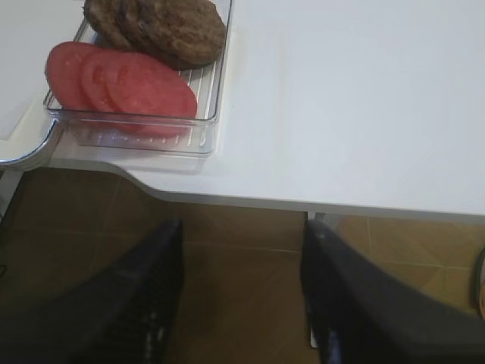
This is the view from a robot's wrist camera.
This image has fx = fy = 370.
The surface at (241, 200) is 0.0 cm above the work surface.
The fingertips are 15.1 cm off the work surface.
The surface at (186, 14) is 3.8 cm above the work surface.
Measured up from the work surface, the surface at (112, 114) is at 4.9 cm.
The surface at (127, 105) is 3.9 cm above the work surface.
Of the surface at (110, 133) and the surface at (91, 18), the surface at (110, 133) is lower.
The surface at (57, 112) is 5.0 cm above the work surface.
